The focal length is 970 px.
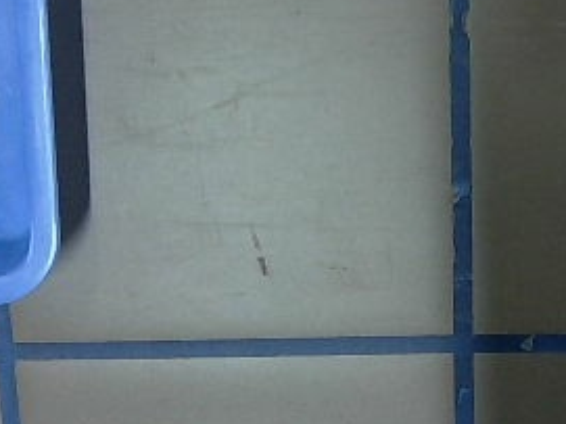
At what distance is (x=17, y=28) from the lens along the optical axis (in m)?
0.454

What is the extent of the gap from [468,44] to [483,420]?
198 millimetres

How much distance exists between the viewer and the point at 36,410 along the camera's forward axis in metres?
0.542

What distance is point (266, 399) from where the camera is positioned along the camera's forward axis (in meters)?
0.524

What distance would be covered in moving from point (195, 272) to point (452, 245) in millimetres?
132

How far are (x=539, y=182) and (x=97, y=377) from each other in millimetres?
251

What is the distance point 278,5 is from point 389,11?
0.054 meters

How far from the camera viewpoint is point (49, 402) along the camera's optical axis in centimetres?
53.9

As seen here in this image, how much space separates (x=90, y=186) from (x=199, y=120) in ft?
0.216

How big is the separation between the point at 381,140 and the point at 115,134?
13.2 cm

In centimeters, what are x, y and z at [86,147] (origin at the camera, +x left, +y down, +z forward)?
(9.7, -3.3, 49.5)

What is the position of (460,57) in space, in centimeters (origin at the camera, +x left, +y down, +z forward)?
(-8.6, -7.4, 45.9)

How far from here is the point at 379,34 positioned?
461 mm

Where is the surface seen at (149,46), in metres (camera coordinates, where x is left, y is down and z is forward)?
(0.065, -0.081, 0.476)

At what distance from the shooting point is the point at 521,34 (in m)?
0.452

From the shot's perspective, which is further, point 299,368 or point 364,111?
point 299,368

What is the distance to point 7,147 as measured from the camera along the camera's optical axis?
49.7 cm

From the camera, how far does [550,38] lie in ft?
1.480

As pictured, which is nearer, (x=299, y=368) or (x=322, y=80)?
(x=322, y=80)

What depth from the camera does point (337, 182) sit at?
1.592 ft
